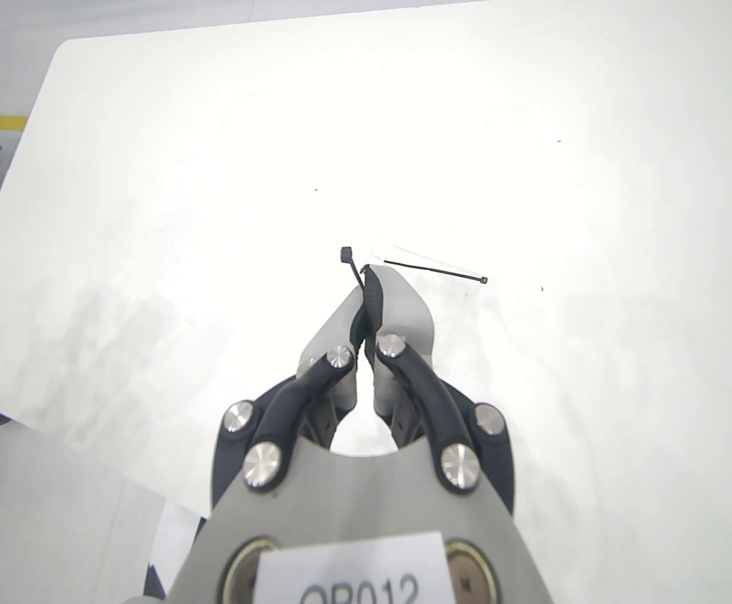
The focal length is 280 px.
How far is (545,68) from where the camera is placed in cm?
24.1

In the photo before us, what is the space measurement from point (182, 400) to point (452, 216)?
0.352m

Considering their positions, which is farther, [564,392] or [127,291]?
[127,291]

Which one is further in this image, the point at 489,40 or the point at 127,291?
the point at 127,291

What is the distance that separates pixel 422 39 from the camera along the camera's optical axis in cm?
27.4

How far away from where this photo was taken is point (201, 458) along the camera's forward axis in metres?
0.268

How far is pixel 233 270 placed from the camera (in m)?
0.295

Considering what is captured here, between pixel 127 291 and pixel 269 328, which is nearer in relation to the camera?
pixel 269 328

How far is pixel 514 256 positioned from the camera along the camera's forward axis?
0.764 ft

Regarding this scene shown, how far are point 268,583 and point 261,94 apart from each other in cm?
41.9

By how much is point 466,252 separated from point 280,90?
0.298m

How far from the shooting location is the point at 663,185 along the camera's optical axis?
0.695 ft

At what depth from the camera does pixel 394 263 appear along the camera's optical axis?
0.833 ft

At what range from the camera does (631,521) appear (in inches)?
7.38

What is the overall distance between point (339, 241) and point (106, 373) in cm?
33.9

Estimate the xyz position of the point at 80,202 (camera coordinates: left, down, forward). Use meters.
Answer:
(0.427, -0.128, 0.369)

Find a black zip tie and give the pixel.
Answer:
[346, 252]

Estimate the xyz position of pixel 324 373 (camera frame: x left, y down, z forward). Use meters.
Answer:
(0.014, 0.025, 0.078)
